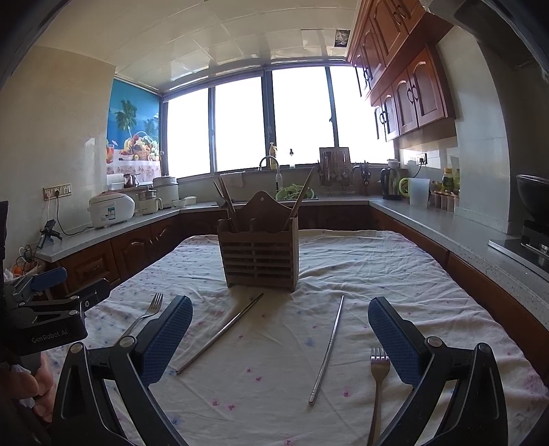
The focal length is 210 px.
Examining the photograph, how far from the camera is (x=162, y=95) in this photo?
1.95 m

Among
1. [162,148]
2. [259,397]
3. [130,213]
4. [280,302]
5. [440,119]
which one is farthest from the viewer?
[162,148]

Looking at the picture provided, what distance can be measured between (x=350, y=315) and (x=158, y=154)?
262.4cm

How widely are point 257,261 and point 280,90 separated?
2.17 meters

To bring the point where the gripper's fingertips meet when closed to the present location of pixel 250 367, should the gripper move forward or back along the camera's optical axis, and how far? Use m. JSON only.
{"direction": "forward", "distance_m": 0.085}

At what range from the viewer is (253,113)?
1983mm

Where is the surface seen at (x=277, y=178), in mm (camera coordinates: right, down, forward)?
(-17, -490, 1781)

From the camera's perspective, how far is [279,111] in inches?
76.11

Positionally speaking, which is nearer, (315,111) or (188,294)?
(188,294)

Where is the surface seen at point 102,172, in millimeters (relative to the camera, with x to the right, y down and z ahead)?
(-1447, -515, 1225)

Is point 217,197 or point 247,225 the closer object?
point 247,225

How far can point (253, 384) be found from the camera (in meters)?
0.19

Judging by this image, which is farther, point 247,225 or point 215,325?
point 247,225

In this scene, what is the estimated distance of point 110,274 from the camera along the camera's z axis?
863 mm

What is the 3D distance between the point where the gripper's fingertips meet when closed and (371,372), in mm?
155

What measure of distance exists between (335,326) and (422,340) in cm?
23.2

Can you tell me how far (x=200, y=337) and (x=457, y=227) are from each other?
0.80m

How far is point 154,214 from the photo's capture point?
1405 mm

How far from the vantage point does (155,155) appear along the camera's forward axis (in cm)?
206.1

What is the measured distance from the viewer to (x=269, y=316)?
31.7cm

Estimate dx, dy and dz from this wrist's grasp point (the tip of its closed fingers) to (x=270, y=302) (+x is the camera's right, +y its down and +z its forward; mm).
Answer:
(-17, 80, 228)

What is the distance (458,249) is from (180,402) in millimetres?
610

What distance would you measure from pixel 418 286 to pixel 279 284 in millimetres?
276

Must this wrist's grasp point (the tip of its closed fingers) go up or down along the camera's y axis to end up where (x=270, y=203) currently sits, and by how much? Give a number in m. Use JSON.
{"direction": "up", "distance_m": 0.101}

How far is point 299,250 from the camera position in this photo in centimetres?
60.1

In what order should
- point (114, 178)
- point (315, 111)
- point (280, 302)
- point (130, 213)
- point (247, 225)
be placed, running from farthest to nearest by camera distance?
point (315, 111) → point (114, 178) → point (130, 213) → point (247, 225) → point (280, 302)

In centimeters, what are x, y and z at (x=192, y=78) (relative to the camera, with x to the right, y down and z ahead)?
(-103.1, -187.2, 185.1)
